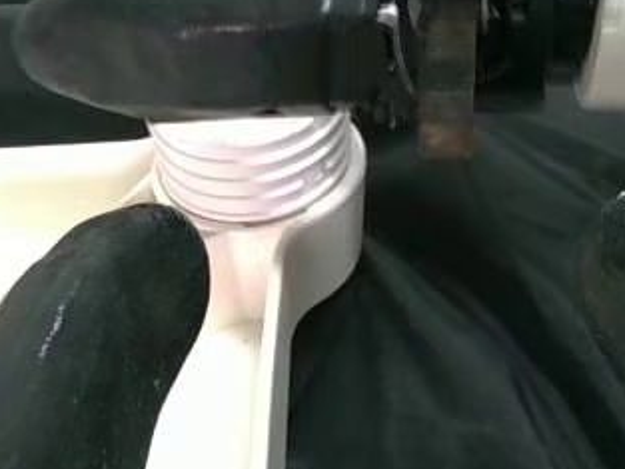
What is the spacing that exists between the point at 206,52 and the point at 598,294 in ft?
0.229

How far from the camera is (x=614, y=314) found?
95 millimetres

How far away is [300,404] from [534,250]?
80mm

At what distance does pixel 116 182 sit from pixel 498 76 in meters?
0.092

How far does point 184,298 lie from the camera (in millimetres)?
97

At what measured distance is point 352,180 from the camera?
0.621 ft

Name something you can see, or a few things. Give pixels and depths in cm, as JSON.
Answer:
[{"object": "corner socket", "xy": [316, 256], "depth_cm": 19.2}]

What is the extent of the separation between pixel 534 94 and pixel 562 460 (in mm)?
83

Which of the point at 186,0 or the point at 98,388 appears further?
the point at 186,0

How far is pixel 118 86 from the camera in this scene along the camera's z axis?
139mm

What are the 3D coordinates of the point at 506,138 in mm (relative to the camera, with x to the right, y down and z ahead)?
(60, -30, 251)

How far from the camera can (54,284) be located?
7.5 centimetres

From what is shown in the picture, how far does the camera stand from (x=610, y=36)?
5.32 inches

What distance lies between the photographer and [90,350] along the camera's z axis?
69 millimetres

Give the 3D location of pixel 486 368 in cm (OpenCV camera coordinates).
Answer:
(4.2, 3.2, 19.8)

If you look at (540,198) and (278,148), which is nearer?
(278,148)

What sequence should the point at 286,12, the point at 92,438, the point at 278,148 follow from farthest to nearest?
the point at 278,148
the point at 286,12
the point at 92,438

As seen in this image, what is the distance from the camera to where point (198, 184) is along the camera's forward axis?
0.566 feet
